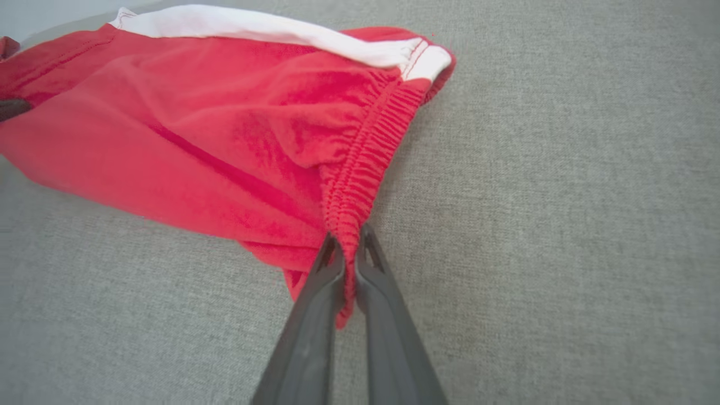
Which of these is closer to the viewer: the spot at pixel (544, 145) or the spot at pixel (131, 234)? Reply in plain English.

In the depth comparison of the spot at pixel (544, 145) and the spot at pixel (131, 234), the closer one is the spot at pixel (544, 145).

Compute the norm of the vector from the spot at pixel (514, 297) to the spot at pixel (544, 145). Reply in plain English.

distance from the spot at pixel (514, 297) to the spot at pixel (544, 145) is roughly 6.9 cm

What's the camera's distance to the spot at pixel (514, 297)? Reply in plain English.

The distance between the lens and the spot at pixel (514, 297) is 10.1 cm.

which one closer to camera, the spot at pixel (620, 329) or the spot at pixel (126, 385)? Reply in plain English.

Between the spot at pixel (620, 329) and the spot at pixel (126, 385), the lens is nearest to the spot at pixel (620, 329).

